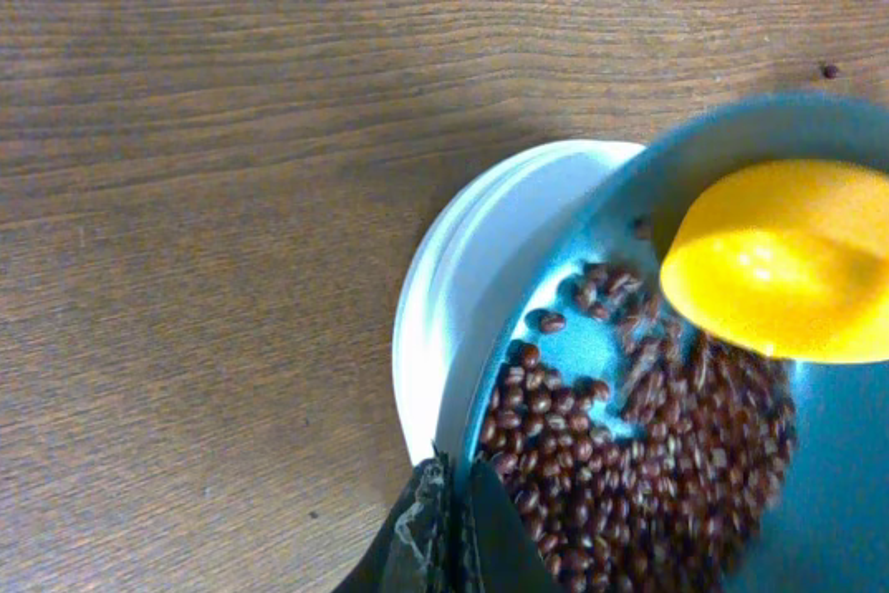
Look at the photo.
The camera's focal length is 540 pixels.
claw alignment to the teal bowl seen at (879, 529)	right: 12.9cm; down: 6.5cm
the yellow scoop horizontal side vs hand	right
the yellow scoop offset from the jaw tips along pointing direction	5.2cm
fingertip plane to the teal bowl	4.7cm
